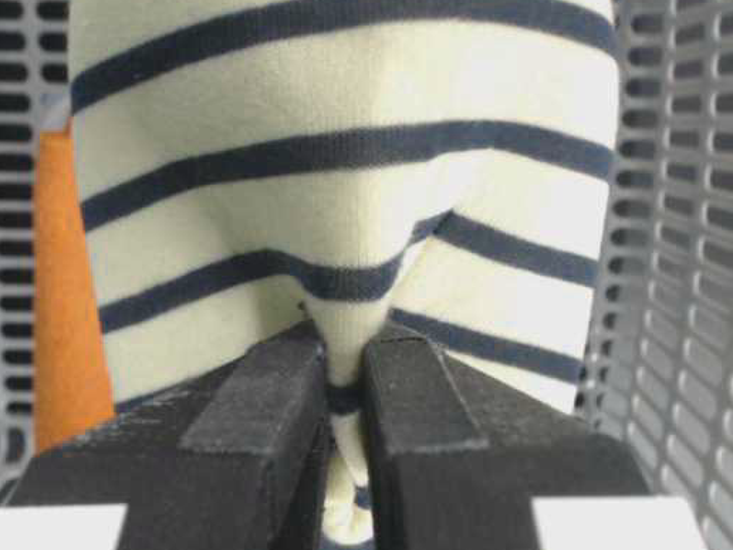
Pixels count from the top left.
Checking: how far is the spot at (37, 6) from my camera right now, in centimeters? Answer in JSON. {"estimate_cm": 35.4}
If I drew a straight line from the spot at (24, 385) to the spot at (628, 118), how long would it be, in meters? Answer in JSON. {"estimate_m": 0.303}
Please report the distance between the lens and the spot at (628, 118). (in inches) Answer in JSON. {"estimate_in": 15.3}
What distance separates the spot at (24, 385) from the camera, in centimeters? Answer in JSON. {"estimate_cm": 42.9}
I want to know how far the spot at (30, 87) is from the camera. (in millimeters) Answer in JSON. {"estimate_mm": 364}
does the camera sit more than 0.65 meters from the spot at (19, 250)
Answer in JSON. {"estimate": false}
